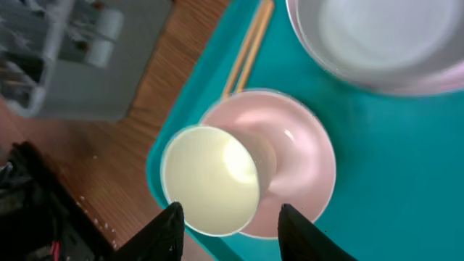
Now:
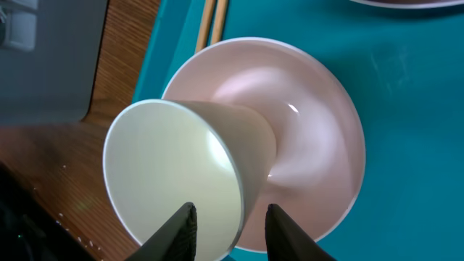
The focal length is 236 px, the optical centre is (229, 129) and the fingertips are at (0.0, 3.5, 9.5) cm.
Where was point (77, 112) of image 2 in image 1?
[116, 114]
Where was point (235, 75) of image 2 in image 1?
[252, 110]
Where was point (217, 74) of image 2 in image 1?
[242, 107]
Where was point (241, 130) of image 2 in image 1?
[256, 150]
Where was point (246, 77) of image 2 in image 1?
[261, 113]
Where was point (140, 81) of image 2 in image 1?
[179, 101]
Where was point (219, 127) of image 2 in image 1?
[249, 149]
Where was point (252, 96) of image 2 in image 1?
[263, 126]
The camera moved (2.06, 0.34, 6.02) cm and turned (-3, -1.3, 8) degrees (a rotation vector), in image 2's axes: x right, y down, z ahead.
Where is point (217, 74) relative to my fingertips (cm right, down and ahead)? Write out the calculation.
In image 1: (242, 107)
Lens distortion: small
Without the rotation = (242, 107) rotated by (3, 1.3, -8) degrees = (243, 92)
Shift in x = 243 - 217 = 26 px
Pixels from centre = 243 - 229 = 14 px
Depth = (focal length * move right - pixels from centre * move ahead) / shift = (236 * 2.06 - 14 * 6.02) / 26 = (486.16 - 84.28) / 26 = 401.88 / 26 = 15.5 cm
Right of the camera = (x - centre x) * depth / focal length = (217 - 229) * 15.5 / 236 = -0.8 cm
Down from the camera = (y - centre y) * depth / focal length = (74 - 129) * 15.5 / 236 = -3.6 cm
From the fingertips = (right, down, depth) - fingertips = (-0.8, -3.6, 15.5) - (0.0, 3.5, 9.5) = (-0.8, -7.1, 6.0) cm
Between the fingers? no
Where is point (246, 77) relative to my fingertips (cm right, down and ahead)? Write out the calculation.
In image 1: (261, 113)
Lens distortion: small
Without the rotation = (261, 113) rotated by (3, 1.3, -8) degrees = (263, 96)
Shift in y = 96 - 77 = 19 px
Pixels from centre = 96 - 129 = -33 px
Depth = (focal length * move down - pixels from centre * move ahead) / shift = (236 * 0.34 - (-33) * 6.02) / 19 = (80.24 - (-198.66)) / 19 = 278.9 / 19 = 14.7 cm
Right of the camera = (x - centre x) * depth / focal length = (246 - 229) * 14.7 / 236 = 1.1 cm
Down from the camera = (y - centre y) * depth / focal length = (77 - 129) * 14.7 / 236 = -3.2 cm
From the fingertips = (right, down, depth) - fingertips = (1.1, -3.2, 14.7) - (0.0, 3.5, 9.5) = (1.1, -6.7, 5.2) cm
Between the fingers? no
